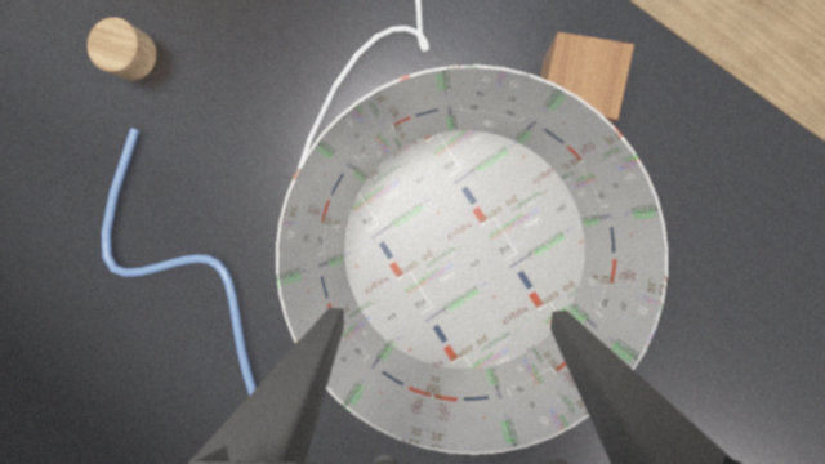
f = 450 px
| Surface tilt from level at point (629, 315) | 87° |
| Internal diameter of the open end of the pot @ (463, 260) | 8 inches |
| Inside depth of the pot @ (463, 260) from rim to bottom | 4 inches |
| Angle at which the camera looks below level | 84° |
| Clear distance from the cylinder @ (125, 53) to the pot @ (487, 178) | 8 inches |
